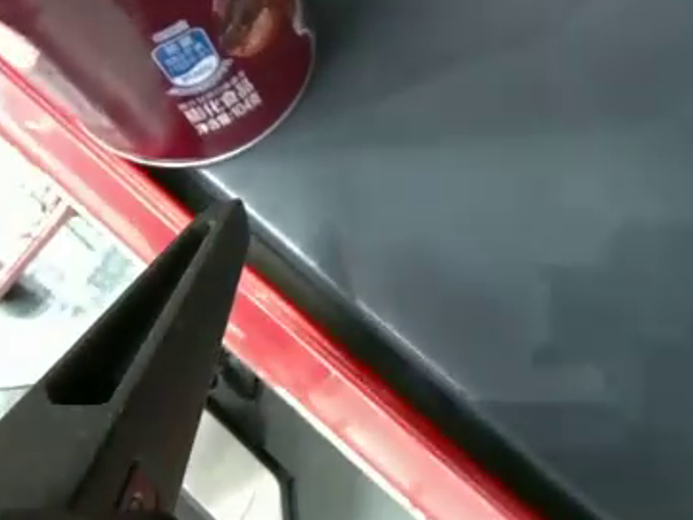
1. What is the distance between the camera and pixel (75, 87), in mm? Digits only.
136
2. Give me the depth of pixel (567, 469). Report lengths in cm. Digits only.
14.1
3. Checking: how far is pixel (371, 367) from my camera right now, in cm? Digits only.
15.7
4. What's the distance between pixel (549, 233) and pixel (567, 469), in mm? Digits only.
57
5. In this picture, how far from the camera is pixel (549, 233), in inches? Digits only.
6.1
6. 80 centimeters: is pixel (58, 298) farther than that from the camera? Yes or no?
Yes
